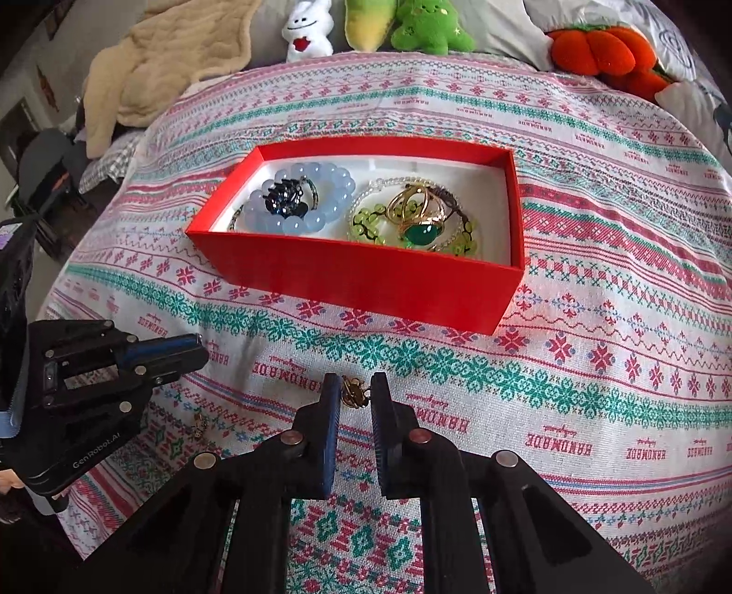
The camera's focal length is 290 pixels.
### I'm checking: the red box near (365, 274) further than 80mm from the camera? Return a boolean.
True

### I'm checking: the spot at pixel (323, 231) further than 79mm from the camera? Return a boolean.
True

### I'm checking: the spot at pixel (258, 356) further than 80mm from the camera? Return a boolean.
True

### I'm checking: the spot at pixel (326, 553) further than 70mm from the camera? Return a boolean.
True

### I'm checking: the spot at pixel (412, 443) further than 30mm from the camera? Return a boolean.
True

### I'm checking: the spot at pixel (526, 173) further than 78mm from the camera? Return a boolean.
True

